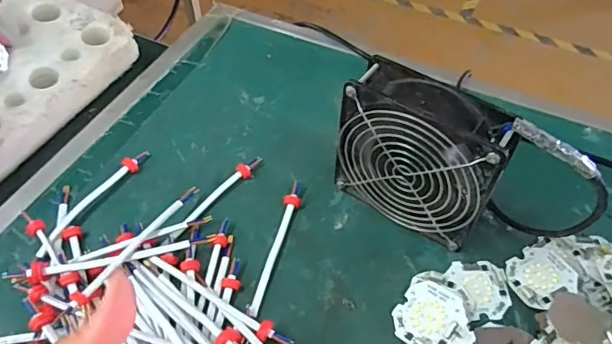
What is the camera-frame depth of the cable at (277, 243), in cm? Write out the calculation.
Edges: (297, 183), (253, 317)
Real span parallel to the image plane ~ 11.0 cm
Apparent span = sqrt((297 - 253)**2 + (317 - 183)**2) = 141 px
Focal length ~ 500 px
Depth = focal length * real span / apparent span = 500 * 11.0 / 141 = 39.0 cm
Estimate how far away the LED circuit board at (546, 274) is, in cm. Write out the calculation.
Edges: (511, 257), (548, 309)
Real span parallel to the image plane ~ 4.8 cm
Apparent span = sqrt((548 - 511)**2 + (309 - 257)**2) = 64 px
Depth = focal length * real span / apparent span = 500 * 4.8 / 64 = 37.5 cm
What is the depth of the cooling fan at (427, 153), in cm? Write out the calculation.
Edges: (343, 85), (506, 167)
Real span parallel to the image plane ~ 13.8 cm
Apparent span = sqrt((506 - 343)**2 + (167 - 85)**2) = 182 px
Depth = focal length * real span / apparent span = 500 * 13.8 / 182 = 37.9 cm
